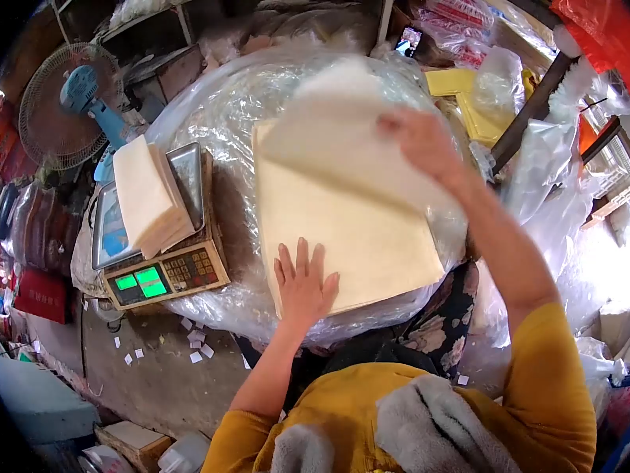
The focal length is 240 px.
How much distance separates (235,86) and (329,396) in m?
0.88

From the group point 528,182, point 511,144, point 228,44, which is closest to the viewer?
point 528,182

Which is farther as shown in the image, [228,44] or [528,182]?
[228,44]

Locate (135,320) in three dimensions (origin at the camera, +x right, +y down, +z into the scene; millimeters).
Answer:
(-860, 400, 869)

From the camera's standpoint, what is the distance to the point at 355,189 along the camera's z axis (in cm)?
49.2

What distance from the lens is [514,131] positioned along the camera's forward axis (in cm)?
35.4

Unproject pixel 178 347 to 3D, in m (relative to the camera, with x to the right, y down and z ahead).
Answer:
(-0.591, 0.472, 0.841)

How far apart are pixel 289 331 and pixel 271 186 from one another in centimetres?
29.6

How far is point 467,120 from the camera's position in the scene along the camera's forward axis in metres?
0.49

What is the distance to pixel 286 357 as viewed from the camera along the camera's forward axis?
1.209 ft

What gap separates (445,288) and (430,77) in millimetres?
645

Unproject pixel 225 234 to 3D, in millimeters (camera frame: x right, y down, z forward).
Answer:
(-202, -3, 521)

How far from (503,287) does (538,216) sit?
587mm

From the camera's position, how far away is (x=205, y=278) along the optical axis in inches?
18.03

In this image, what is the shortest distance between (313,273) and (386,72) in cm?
64.3

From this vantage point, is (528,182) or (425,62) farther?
(425,62)

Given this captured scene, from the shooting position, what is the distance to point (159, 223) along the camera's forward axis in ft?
1.15

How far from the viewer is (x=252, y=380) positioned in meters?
0.34

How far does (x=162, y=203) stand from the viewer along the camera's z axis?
344 mm

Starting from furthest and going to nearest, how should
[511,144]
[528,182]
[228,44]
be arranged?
[228,44]
[511,144]
[528,182]

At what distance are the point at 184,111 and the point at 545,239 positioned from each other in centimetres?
125.4

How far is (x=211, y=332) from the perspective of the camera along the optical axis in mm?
874
